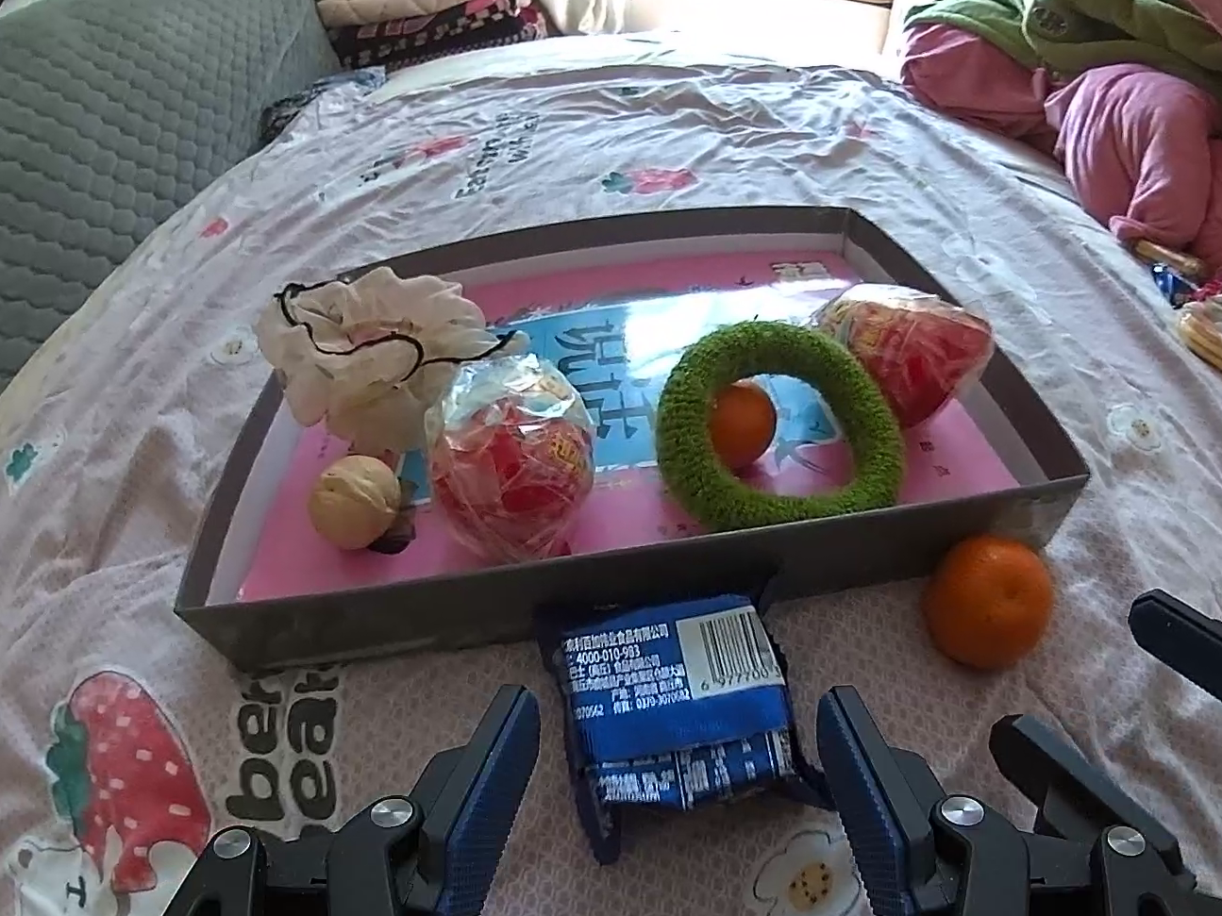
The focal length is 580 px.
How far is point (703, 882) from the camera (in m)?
0.130
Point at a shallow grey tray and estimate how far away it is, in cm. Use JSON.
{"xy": [504, 621], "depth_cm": 15.5}
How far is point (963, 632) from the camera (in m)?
0.151
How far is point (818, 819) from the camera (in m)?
0.138
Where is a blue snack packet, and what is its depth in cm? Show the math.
Position in the image: (683, 701)
Opposite edges: (565, 741), (786, 684)
Apparent size = √((786 - 565)² + (741 - 684)²) = 228 px
Real size ≈ 5.4 cm
Depth = focal length × real size / apparent size = 580 × 5.4 / 228 = 13.7 cm
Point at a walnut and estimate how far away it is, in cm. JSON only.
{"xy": [353, 503], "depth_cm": 16.4}
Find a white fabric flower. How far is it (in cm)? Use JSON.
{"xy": [372, 352], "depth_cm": 17.9}
